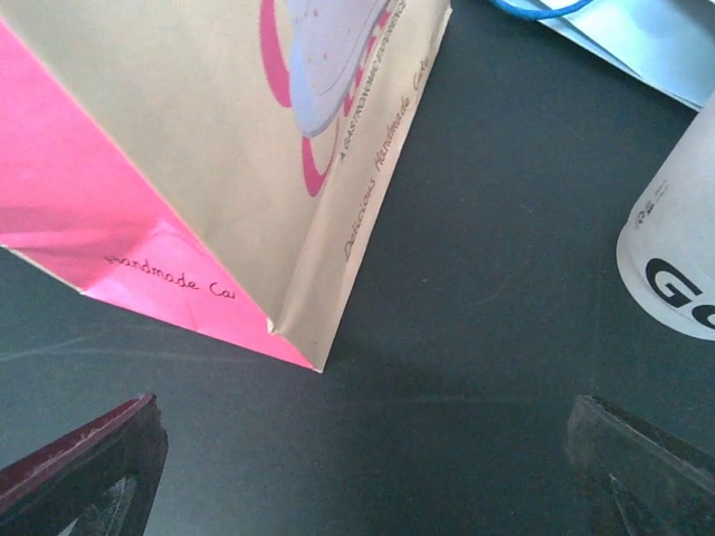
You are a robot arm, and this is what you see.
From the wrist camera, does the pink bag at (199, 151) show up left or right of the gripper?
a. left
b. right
a
